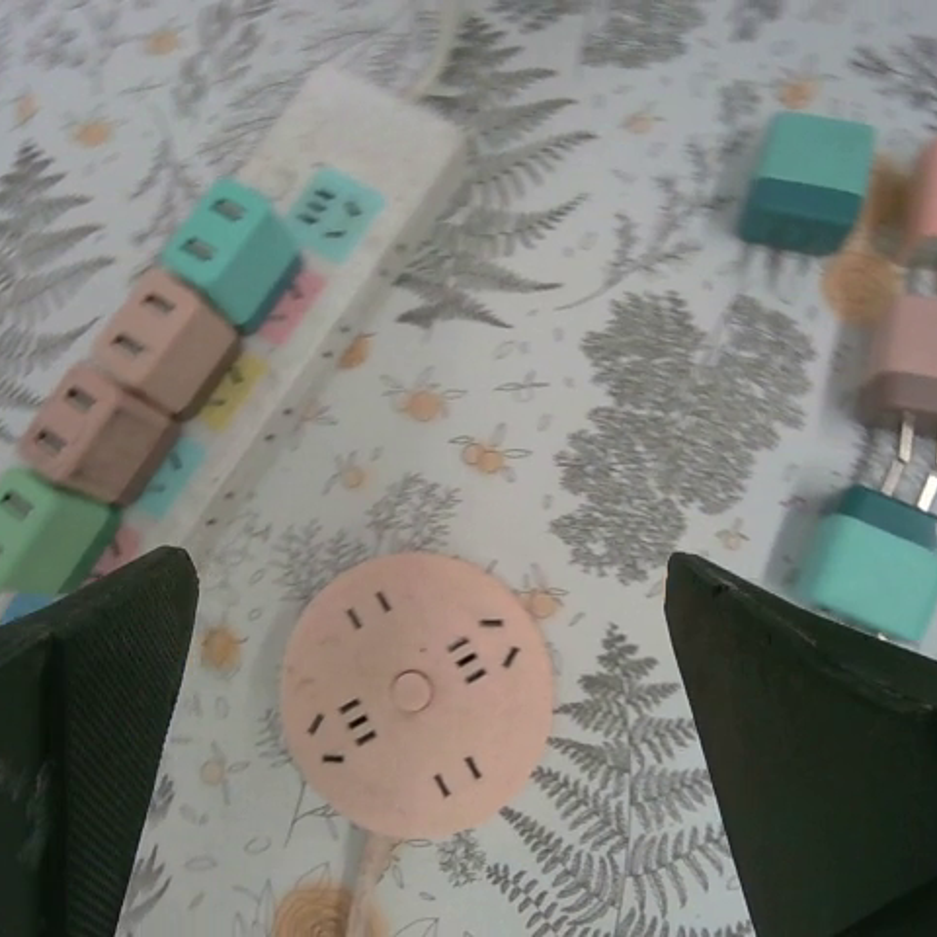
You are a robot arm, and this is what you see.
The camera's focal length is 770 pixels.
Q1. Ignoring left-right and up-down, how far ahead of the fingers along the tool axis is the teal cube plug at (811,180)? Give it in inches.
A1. 7.5

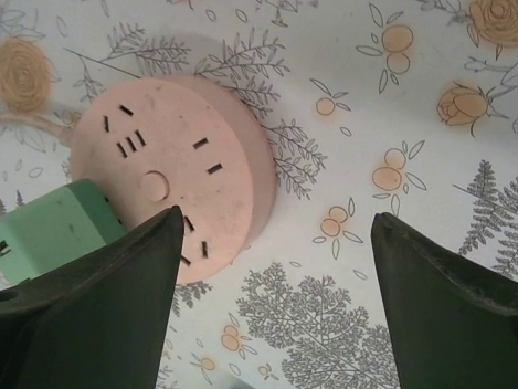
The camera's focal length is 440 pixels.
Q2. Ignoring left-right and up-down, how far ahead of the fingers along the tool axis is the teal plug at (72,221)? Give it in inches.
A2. 0.8

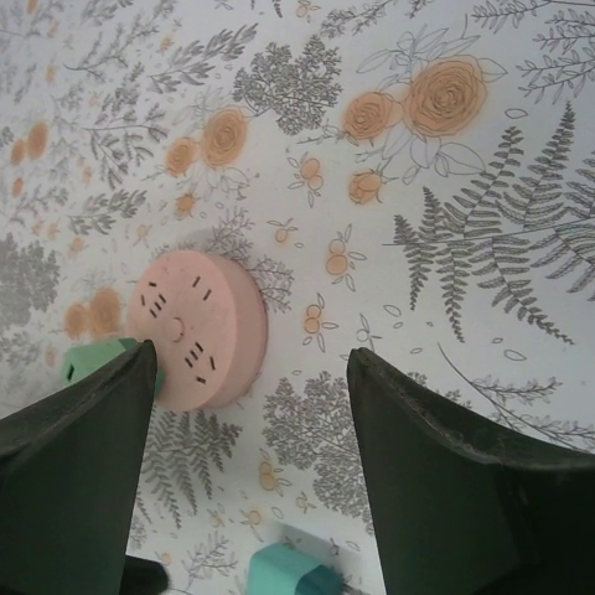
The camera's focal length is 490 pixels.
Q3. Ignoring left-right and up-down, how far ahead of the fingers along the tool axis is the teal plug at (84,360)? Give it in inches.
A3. 2.7

